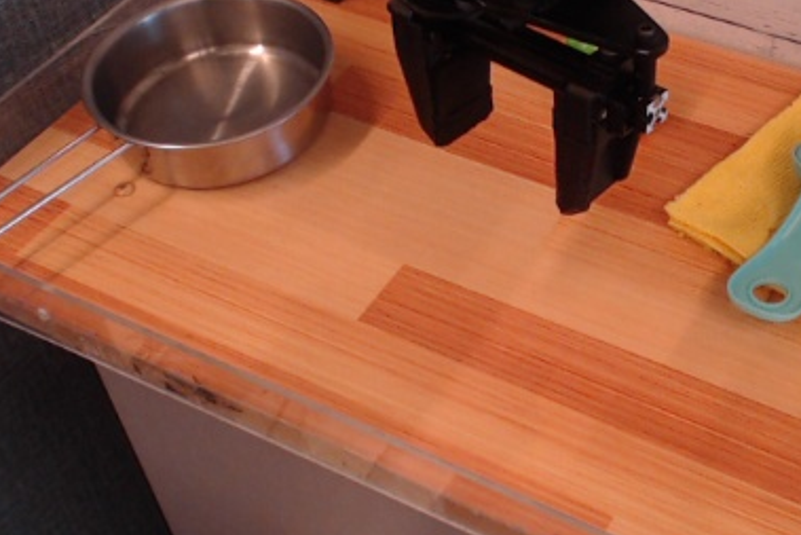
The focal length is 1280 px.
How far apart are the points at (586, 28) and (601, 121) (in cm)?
2.6
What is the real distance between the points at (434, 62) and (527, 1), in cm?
5.4
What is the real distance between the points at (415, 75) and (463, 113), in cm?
2.6
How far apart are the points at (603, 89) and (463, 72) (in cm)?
7.5
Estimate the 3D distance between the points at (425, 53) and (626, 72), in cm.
7.0
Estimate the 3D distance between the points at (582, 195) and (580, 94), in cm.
3.7
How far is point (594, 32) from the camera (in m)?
0.34
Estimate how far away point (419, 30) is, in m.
0.38
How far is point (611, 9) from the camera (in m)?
0.35
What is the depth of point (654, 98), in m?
0.35
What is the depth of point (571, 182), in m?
0.38
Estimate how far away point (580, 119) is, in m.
0.36
